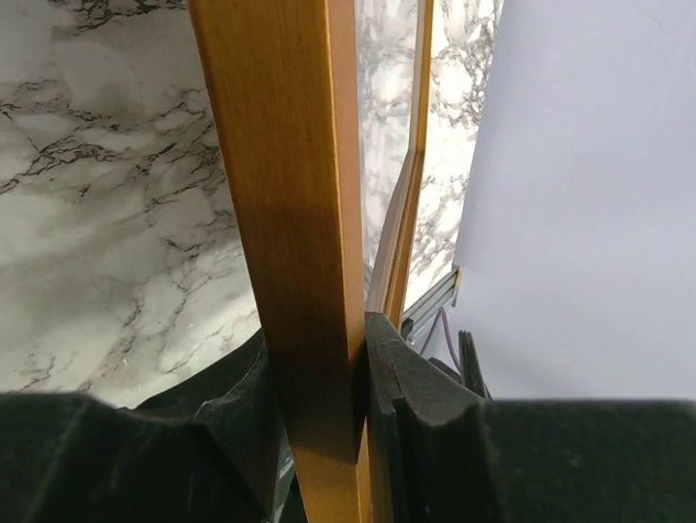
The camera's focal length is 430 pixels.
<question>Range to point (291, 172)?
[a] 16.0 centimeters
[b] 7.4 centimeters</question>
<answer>[b]</answer>
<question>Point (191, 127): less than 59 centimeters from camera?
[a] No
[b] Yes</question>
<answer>[b]</answer>
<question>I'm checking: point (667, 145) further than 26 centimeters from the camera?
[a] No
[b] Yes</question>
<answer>[b]</answer>
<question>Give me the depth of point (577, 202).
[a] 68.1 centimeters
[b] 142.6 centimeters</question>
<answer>[a]</answer>
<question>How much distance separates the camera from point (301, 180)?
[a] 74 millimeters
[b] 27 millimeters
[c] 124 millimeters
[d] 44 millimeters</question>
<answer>[a]</answer>
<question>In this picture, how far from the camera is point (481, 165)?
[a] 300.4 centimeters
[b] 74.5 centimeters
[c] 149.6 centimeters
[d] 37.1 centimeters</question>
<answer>[b]</answer>
